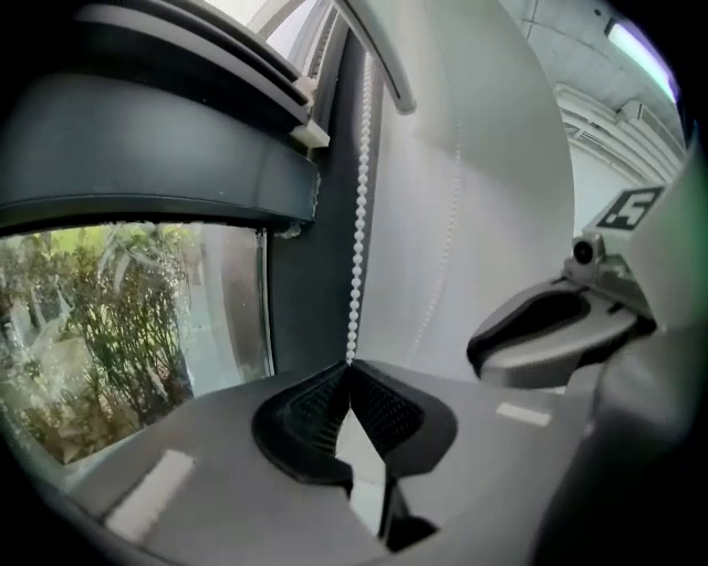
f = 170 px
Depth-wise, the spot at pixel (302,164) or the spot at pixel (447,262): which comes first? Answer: Should be the spot at pixel (302,164).
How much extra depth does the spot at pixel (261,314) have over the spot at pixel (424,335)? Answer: About 56mm further away.
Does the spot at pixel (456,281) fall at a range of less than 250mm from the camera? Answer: yep
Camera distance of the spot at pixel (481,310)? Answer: Roughly 153mm from the viewpoint.
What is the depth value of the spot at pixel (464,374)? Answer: The depth is 172mm.
